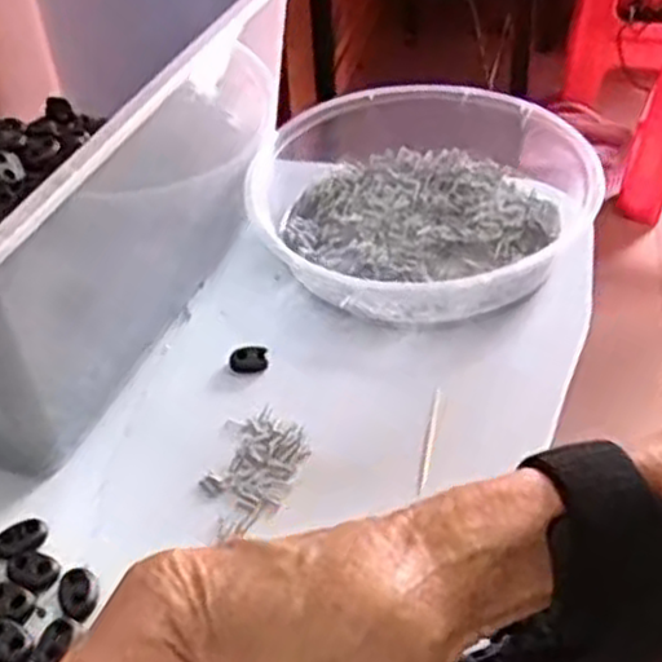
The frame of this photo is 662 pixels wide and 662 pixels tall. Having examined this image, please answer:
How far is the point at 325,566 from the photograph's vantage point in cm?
23.1

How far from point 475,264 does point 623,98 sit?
1.929m

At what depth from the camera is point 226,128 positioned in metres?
0.587

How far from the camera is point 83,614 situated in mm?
360

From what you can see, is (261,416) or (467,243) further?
(467,243)

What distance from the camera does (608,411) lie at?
154.5cm

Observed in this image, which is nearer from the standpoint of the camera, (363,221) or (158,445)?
(158,445)

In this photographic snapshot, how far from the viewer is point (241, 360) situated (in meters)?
0.457

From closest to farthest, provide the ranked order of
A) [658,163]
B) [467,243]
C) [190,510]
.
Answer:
[190,510], [467,243], [658,163]

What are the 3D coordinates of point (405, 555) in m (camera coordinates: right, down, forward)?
(0.019, 0.056, 0.236)

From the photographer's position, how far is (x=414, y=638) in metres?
0.223

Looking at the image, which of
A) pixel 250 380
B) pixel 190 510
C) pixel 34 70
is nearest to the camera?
pixel 190 510

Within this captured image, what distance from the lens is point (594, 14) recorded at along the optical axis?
2.096 m

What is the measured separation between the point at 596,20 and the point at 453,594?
7.016 ft

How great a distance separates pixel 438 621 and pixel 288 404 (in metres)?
0.215

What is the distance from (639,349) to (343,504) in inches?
52.72

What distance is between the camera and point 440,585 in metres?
0.230

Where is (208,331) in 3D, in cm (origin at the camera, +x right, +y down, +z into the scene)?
(-6.3, 0.0, 48.3)

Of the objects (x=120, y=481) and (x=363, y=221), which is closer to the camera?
(x=120, y=481)

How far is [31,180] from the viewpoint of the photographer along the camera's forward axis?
48.2 centimetres

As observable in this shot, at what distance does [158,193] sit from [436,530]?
1.011 ft

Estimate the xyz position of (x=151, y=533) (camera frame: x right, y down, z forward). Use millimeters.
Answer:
(-74, 84, 389)

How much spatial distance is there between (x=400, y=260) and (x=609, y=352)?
117.5 cm
